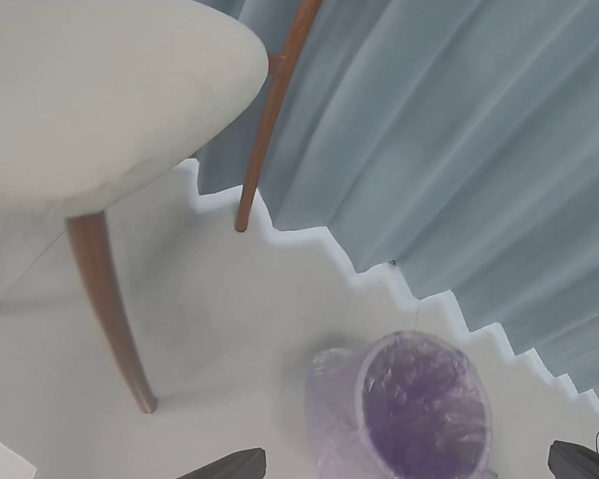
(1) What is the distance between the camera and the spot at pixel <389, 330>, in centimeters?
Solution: about 68.9 centimeters
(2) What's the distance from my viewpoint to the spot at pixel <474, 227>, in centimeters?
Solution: about 56.3 centimeters
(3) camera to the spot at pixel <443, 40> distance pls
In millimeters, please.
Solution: about 451 millimeters
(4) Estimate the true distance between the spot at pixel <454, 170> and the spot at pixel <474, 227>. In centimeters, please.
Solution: about 13.9 centimeters
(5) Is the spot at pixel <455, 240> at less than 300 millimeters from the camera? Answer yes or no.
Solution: no
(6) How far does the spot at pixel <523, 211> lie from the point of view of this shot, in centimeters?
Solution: about 46.8 centimeters
